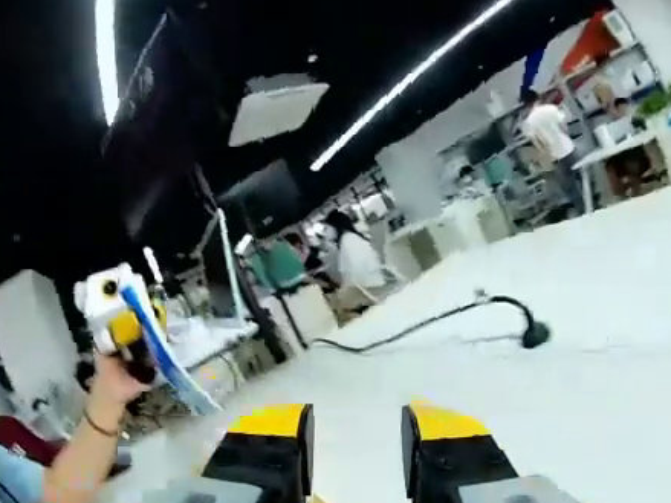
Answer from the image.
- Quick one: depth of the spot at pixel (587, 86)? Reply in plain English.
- Around 10.0 feet.
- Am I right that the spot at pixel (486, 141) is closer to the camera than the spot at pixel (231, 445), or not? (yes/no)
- no
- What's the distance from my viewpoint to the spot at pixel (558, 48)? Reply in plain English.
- About 10.5 feet.
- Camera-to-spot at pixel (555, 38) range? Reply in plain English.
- Maybe 10.5 feet.
